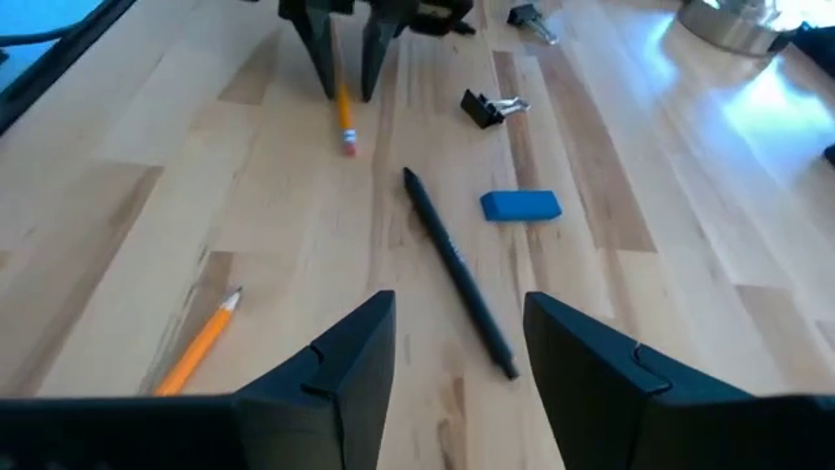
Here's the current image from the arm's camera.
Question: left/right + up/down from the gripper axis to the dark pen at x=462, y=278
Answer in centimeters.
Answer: 0.9 cm right, 4.5 cm down

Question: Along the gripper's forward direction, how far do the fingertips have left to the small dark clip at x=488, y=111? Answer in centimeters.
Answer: 23.3 cm

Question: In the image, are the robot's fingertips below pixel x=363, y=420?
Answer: no

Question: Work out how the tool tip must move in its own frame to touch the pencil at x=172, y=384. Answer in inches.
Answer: 4.5 in left, 2.4 in down, 1.8 in forward

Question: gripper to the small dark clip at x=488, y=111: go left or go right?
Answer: right

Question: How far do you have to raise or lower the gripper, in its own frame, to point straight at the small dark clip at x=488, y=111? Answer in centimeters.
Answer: 3.2 cm up

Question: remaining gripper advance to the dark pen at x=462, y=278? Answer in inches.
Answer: 4.3 in

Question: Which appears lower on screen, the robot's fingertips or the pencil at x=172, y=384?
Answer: the pencil at x=172, y=384

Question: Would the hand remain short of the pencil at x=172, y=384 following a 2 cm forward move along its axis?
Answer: yes

